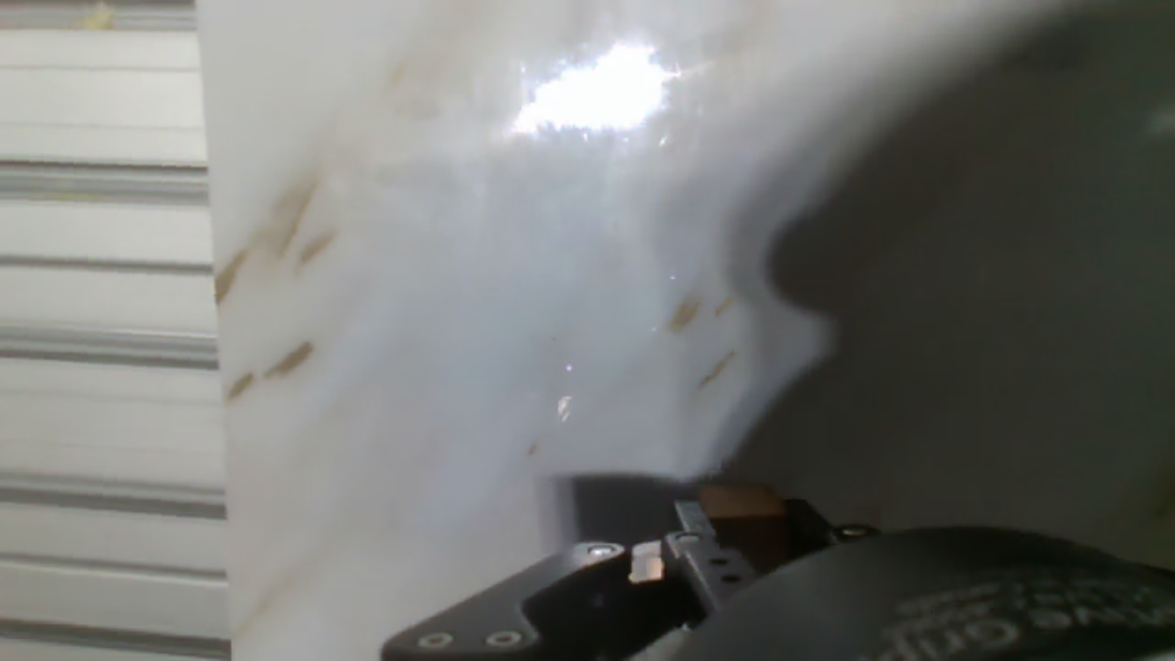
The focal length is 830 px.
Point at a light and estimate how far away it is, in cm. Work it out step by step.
Position in the image: (606, 94)
Edge pixels: (531, 133), (661, 68)
Size in the image = sqrt((661 - 531)^2 + (133 - 68)^2) = 145 px
Real size ≈ 3.6 cm
Distance from the camera = focal length * real size / size in the image = 830 * 3.6 / 145 = 20.6 cm
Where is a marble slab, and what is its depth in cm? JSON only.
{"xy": [520, 173], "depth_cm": 21.2}
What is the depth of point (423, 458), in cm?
22.9
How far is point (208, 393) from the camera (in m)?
0.233
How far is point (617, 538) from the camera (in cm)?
22.8
